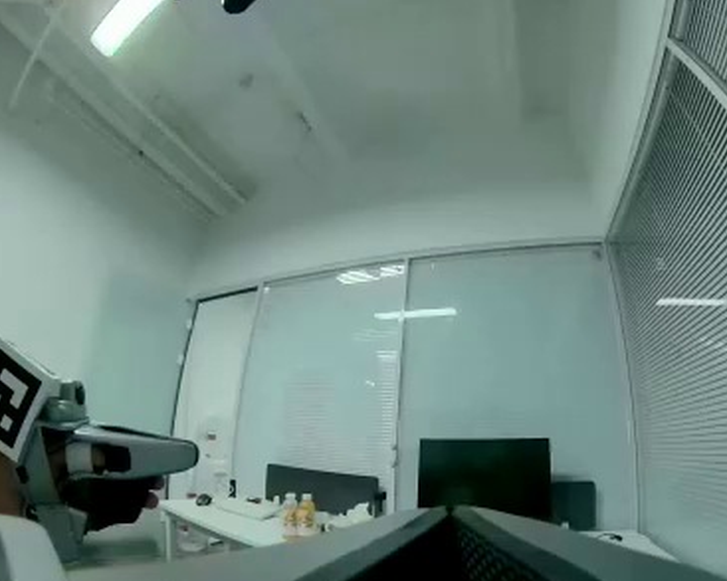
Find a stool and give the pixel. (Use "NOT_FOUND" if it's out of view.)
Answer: NOT_FOUND
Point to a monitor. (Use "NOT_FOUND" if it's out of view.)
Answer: (x=484, y=476)
